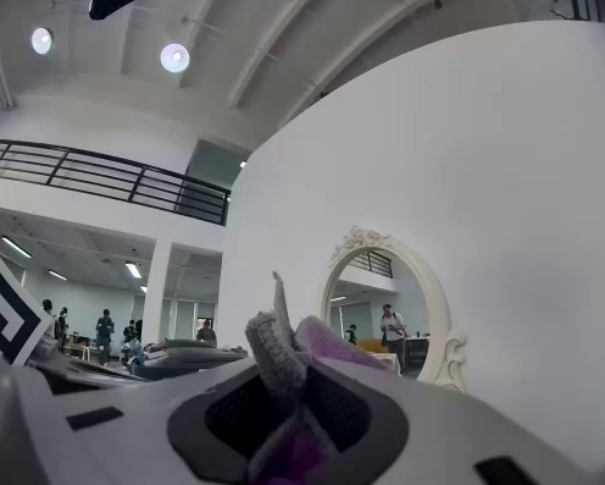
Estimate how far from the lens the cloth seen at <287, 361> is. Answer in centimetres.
Approx. 7.2 centimeters

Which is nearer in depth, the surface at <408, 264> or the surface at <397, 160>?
The surface at <408, 264>

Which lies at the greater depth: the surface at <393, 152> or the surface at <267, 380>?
The surface at <393, 152>

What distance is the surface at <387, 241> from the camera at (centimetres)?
Approx. 62.0 centimeters

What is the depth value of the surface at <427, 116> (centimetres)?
Approx. 58.9 centimeters

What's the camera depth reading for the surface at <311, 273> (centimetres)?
Approx. 90.9 centimeters

